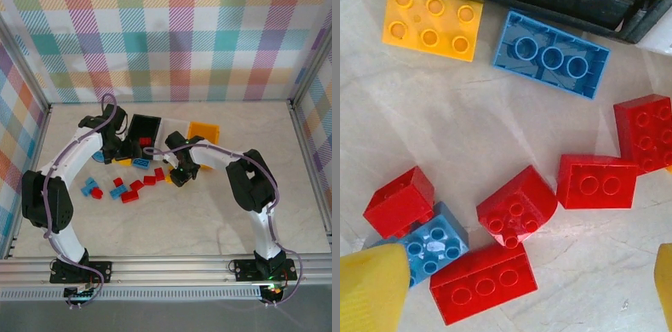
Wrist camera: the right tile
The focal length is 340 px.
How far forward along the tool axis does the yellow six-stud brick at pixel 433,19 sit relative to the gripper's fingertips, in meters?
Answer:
0.114 m
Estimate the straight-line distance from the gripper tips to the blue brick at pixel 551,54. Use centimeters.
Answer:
13.1 cm
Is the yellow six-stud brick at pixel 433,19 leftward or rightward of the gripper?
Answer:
left
